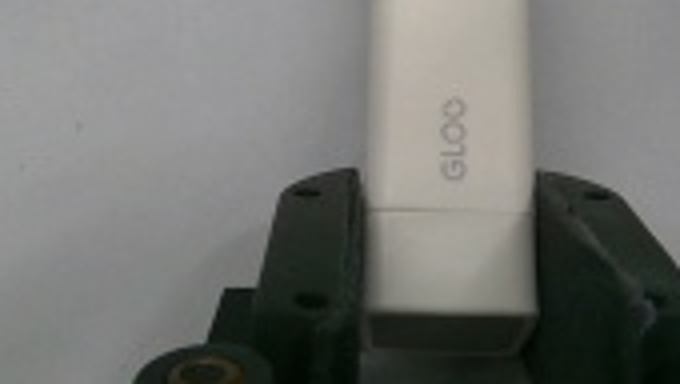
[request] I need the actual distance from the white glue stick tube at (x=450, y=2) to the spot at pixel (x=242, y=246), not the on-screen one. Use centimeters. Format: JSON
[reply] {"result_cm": 4.3}
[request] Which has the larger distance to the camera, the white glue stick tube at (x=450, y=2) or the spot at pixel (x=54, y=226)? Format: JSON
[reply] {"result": "spot at pixel (x=54, y=226)"}
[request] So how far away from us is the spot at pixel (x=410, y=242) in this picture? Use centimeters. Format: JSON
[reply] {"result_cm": 8.6}
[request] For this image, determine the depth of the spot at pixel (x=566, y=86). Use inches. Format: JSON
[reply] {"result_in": 4.9}
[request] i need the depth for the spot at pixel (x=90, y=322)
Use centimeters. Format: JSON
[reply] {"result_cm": 11.3}
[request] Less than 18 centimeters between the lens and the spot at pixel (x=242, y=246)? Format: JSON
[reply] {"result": true}
